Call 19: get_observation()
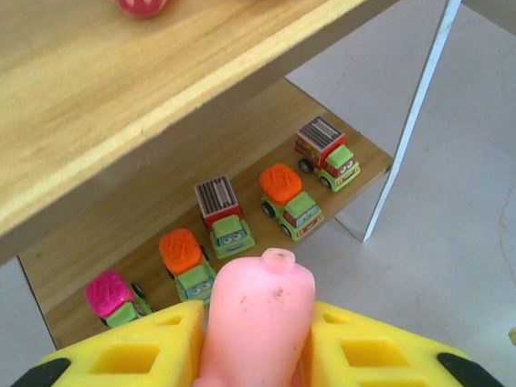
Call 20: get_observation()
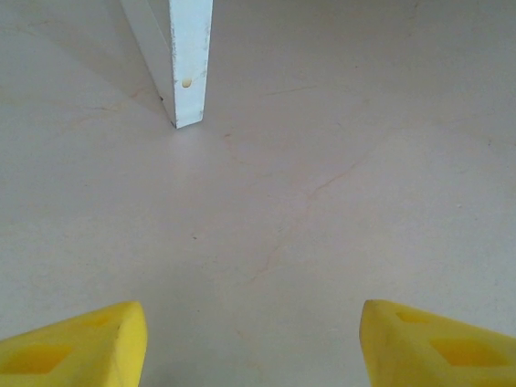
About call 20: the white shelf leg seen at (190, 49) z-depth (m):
0.101
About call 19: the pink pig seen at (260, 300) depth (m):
0.075
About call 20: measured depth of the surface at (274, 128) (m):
0.159
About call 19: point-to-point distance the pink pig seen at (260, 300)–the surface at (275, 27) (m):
0.100
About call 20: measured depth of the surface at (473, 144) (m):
0.182
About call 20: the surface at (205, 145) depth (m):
0.150
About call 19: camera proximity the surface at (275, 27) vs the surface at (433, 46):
surface at (275, 27)
